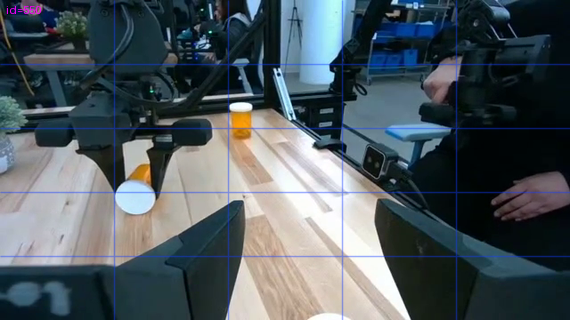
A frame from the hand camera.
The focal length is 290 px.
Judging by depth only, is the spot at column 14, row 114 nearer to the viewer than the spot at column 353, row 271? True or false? false
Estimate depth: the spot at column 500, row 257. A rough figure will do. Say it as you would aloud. six centimetres
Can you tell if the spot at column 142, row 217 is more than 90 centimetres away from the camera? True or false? false
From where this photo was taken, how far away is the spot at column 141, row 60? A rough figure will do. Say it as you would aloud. twenty-six centimetres
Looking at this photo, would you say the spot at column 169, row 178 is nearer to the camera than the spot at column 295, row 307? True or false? false
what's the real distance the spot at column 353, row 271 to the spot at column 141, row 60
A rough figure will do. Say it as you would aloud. twenty-nine centimetres
